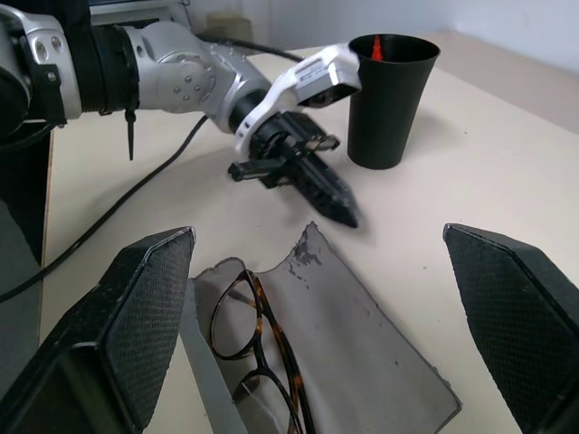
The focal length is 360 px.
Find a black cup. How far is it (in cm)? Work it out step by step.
Pixel: (383, 108)
Edges: (393, 167), (394, 35)
Span in pixels = √((394 - 393)² + (167 - 35)²) = 132 px
Actual span ≈ 12.6 cm
Distance = focal length × actual span / span in pixels = 360 × 12.6 / 132 = 34.4 cm
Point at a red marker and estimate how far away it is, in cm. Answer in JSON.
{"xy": [376, 51], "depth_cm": 32.7}
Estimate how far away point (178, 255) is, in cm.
9.0
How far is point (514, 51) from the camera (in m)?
0.62
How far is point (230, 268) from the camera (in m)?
0.28
